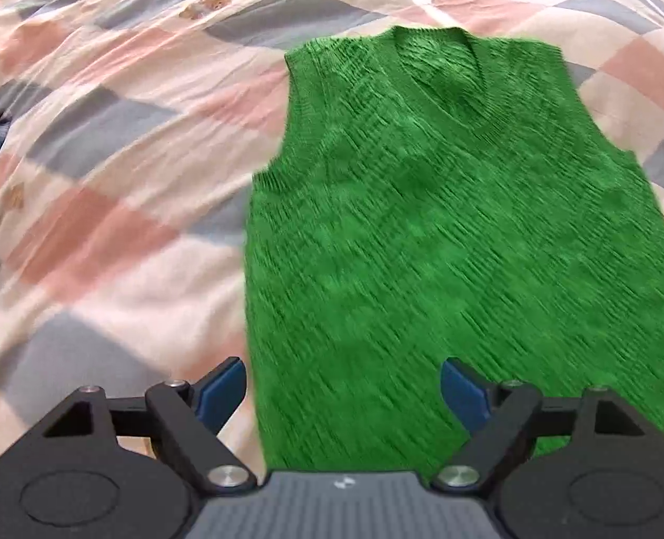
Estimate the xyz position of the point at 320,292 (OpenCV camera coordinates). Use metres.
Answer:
(-0.009, 0.017, 0.290)

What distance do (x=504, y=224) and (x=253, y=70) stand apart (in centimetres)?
31.3

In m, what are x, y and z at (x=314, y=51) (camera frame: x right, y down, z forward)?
(-0.021, -0.232, 0.374)

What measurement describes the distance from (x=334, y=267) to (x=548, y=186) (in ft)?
0.735

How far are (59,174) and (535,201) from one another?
0.491 meters

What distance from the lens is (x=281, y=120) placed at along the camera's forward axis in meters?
0.370

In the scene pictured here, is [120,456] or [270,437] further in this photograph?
[270,437]

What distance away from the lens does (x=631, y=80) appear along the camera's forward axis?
34.9cm

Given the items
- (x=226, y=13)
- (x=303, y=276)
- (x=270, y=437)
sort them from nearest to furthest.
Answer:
(x=270, y=437)
(x=303, y=276)
(x=226, y=13)

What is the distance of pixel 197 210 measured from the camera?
347mm

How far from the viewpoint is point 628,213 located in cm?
30.4

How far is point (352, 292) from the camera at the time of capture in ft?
0.948

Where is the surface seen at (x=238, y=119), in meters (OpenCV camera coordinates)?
(-0.097, -0.153, 0.375)

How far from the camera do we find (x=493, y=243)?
11.81 inches

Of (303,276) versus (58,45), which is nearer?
(303,276)

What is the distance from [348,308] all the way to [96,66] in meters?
0.467

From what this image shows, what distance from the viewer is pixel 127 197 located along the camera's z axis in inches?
13.76

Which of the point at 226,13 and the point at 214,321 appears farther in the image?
the point at 226,13

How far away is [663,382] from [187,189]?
18.76 inches

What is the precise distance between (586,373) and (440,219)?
0.176 meters

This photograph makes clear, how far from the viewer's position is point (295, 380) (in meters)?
0.265

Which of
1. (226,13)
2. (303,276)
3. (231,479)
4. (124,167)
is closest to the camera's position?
(231,479)

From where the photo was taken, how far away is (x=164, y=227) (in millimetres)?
342
